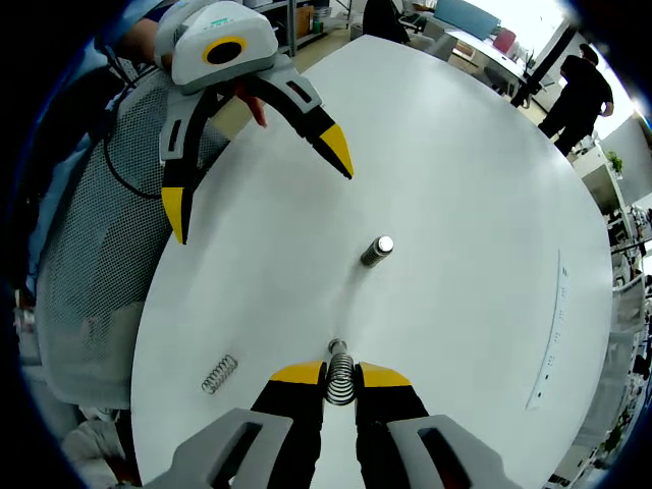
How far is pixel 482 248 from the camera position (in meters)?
0.228

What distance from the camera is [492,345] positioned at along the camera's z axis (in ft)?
0.663

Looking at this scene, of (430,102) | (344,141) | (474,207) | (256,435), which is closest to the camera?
(256,435)

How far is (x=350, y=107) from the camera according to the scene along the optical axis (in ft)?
0.858

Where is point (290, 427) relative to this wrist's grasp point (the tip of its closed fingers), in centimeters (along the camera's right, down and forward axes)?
(-1.7, -1.0, -7.5)

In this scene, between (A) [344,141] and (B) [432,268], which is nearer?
(A) [344,141]

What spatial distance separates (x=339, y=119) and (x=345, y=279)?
21.6cm

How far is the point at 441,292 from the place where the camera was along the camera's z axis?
0.212 metres

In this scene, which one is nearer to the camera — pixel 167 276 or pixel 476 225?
pixel 167 276

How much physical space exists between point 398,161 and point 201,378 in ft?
1.124

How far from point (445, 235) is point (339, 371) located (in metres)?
0.196

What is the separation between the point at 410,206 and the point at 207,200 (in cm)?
23.5

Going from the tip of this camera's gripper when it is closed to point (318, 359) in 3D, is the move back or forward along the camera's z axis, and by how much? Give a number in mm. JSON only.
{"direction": "forward", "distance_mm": 64}

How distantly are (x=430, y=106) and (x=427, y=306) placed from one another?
0.333 meters

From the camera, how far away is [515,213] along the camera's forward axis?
0.248m

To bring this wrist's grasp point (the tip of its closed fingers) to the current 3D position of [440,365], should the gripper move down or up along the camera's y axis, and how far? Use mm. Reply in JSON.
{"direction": "down", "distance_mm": 54}

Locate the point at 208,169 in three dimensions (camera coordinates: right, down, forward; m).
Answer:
(-0.171, -0.121, 0.240)

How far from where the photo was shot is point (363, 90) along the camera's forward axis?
0.905 ft

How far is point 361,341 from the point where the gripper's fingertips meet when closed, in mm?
76

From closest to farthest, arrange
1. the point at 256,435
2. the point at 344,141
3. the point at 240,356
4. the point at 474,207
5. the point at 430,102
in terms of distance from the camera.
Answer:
the point at 256,435 < the point at 344,141 < the point at 240,356 < the point at 474,207 < the point at 430,102

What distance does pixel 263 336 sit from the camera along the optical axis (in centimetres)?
19.0

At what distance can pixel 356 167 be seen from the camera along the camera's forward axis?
236 millimetres

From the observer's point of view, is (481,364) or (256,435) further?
(481,364)

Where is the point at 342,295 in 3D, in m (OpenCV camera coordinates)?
(0.008, 0.036, 0.204)

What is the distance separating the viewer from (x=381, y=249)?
0.156 m

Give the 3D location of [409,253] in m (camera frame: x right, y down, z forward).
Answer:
(0.078, -0.006, 0.218)

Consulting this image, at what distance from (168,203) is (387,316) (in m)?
0.219
